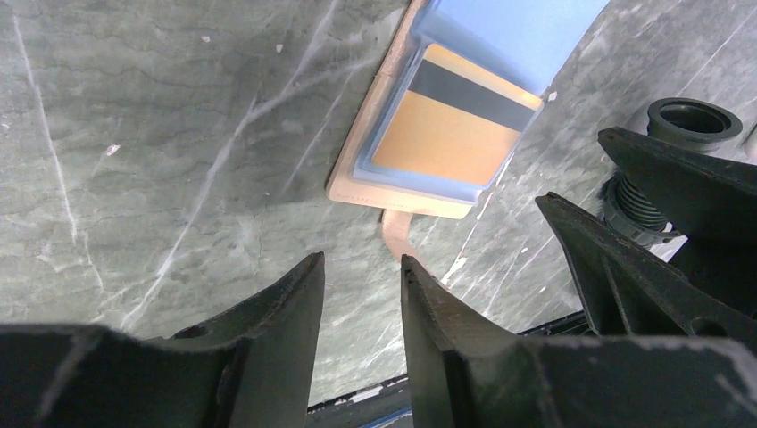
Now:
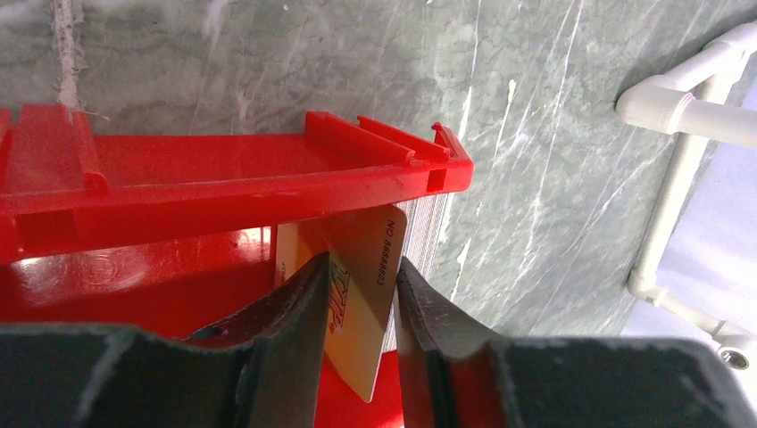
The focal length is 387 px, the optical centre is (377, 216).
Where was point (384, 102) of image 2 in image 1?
out of view
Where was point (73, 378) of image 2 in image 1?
on the gripper
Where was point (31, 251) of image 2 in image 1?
moved
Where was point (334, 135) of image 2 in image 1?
out of view
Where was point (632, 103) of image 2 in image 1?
out of view
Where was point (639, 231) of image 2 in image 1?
out of view
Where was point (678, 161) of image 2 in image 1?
out of view
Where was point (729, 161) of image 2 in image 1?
out of view
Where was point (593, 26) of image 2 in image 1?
out of view
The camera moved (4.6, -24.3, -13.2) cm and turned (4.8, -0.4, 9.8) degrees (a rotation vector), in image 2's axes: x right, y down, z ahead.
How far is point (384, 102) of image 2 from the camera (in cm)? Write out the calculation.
Match in image 1: out of view, so can't triangulate
Estimated depth ≈ 18.9 cm
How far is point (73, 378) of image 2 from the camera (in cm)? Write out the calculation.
Match in image 1: it moves with the camera, so can't triangulate
Estimated depth ≈ 3.1 cm
